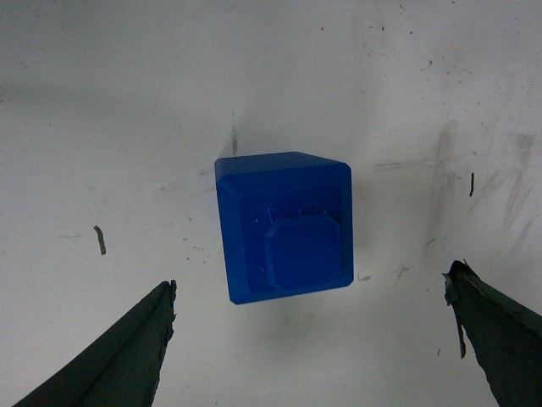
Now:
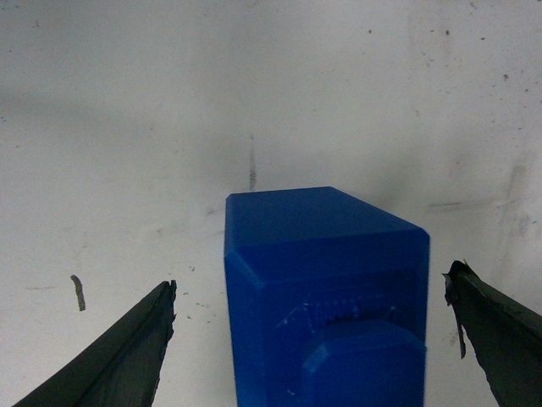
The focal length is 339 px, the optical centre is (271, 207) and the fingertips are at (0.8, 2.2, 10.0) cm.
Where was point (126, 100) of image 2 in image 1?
[133, 86]
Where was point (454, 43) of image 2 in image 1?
[388, 37]
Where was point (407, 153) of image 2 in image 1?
[356, 124]
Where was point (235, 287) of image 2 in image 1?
[223, 202]
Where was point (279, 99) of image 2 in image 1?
[253, 83]
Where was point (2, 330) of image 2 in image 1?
[41, 271]
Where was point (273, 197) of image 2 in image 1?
[250, 157]
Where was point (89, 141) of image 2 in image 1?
[105, 119]
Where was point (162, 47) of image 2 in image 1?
[160, 43]
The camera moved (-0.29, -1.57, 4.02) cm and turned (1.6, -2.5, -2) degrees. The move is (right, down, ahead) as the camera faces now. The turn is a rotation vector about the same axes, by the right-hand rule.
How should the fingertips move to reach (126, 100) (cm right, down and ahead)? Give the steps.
In image 1: (133, 86)
Lens distortion: small
Without the rotation = (133, 86) rotated by (-1.6, 2.5, 2) degrees = (155, 94)
Parallax in x = 155 - 126 = 29 px
Pixels from centre = 155 - 271 = -116 px
Depth = (focal length * move right - pixels from centre * move ahead) / parallax = (339 * (-0.29) - (-116) * 4.02) / 29 = (-98.31 - (-466.32)) / 29 = 368.01 / 29 = 12.7 cm
Right of the camera = (x - centre x) * depth / focal length = (126 - 271) * 12.7 / 339 = -5.4 cm
Down from the camera = (y - centre y) * depth / focal length = (100 - 207) * 12.7 / 339 = -4.0 cm
From the fingertips = (right, down, depth) - fingertips = (-5.4, -4.0, 12.7) - (0.8, 2.2, 10.0) = (-6.2, -6.2, 2.7) cm
Between the fingers? no
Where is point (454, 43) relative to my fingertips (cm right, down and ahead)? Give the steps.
In image 1: (388, 37)
Lens distortion: small
Without the rotation = (388, 37) rotated by (-1.6, 2.5, 2) degrees = (409, 50)
Parallax in x = 409 - 454 = -45 px
Pixels from centre = 409 - 271 = 138 px
Depth = (focal length * move right - pixels from centre * move ahead) / parallax = (339 * (-0.29) - 138 * 4.02) / (-45) = (-98.31 - 554.76) / (-45) = -653.07 / (-45) = 14.5 cm
Right of the camera = (x - centre x) * depth / focal length = (454 - 271) * 14.5 / 339 = 7.8 cm
Down from the camera = (y - centre y) * depth / focal length = (43 - 207) * 14.5 / 339 = -7.0 cm
From the fingertips = (right, down, depth) - fingertips = (7.8, -7.0, 14.5) - (0.8, 2.2, 10.0) = (7.0, -9.2, 4.5) cm
Between the fingers? no
